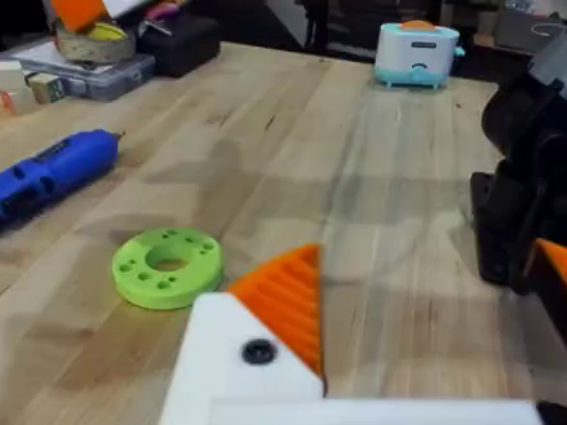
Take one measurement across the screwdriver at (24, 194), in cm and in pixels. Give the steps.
True size ≈ 4.6 cm
Endpoints: (10, 167), (35, 213)
Size in the image = √((35 − 10)² + (213 − 167)²) = 52 px
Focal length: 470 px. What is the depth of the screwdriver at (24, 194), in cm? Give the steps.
Depth = focal length × true size / size in the image = 470 × 4.6 / 52 = 41.6 cm
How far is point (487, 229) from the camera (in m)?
0.48
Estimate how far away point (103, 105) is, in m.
0.66
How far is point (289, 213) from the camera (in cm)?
48.8
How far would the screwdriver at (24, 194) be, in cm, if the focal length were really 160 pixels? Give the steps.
Depth = focal length × true size / size in the image = 160 × 4.6 / 52 = 14.2 cm
